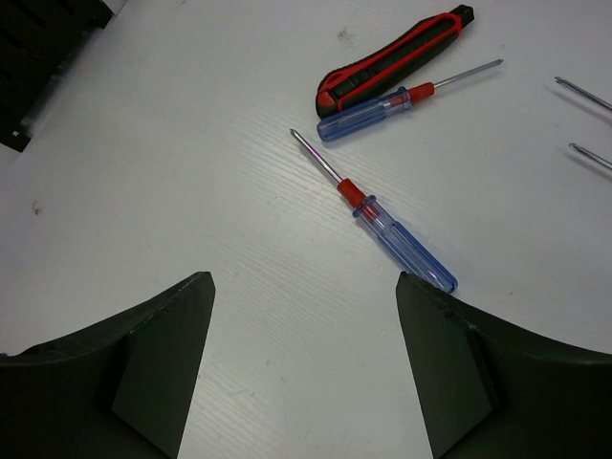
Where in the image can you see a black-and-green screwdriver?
I can't find the black-and-green screwdriver in this picture.
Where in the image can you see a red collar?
(373,216)
